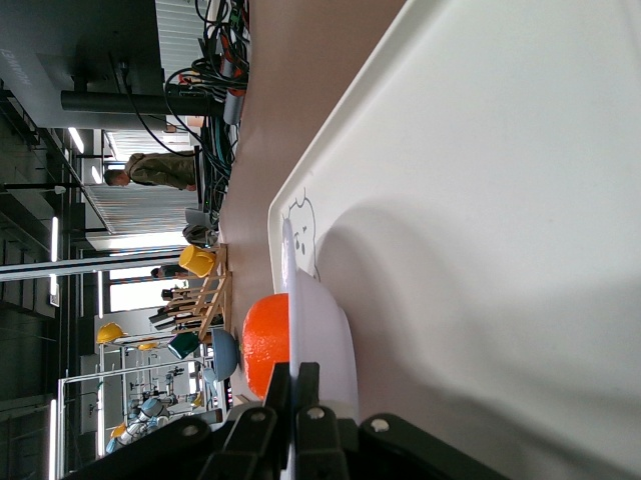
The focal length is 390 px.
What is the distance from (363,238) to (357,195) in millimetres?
26

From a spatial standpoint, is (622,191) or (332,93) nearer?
(622,191)

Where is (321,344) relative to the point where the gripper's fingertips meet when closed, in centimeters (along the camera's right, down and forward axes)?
(1.0, -1.0, 2.3)

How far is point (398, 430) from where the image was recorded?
0.349 feet

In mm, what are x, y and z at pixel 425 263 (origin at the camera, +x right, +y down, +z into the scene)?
(45, 10, 172)

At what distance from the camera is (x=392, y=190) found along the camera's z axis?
19.5cm

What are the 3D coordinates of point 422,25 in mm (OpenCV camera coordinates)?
(41, -89, 157)

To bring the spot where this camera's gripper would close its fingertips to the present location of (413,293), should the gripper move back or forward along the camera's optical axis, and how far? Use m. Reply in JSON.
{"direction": "forward", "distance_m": 0.019}

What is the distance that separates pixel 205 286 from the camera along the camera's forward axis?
3.659 ft

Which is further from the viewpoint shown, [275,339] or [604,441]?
[275,339]

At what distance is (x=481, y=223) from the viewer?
13.8cm

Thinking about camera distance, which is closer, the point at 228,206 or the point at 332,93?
the point at 332,93

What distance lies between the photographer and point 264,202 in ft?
1.71

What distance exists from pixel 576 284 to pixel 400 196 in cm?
9.5

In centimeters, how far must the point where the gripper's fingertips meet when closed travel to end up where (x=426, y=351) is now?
6.0

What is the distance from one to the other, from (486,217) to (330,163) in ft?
0.50

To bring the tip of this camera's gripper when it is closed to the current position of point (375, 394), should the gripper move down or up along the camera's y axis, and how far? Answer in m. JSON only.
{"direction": "down", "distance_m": 0.031}

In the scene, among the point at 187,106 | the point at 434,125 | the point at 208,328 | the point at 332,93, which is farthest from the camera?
the point at 208,328

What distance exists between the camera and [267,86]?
463 millimetres

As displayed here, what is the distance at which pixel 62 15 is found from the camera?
66.1 centimetres

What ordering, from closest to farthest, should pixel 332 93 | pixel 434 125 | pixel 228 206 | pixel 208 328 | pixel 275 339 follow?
1. pixel 434 125
2. pixel 275 339
3. pixel 332 93
4. pixel 228 206
5. pixel 208 328

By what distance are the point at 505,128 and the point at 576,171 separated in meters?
0.03

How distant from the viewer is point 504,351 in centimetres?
13.1

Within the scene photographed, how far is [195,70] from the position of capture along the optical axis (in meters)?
0.67

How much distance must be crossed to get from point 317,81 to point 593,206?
0.24 meters

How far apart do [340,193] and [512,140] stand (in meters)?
0.15

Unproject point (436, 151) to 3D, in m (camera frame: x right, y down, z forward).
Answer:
(0.047, -0.037, 0.159)
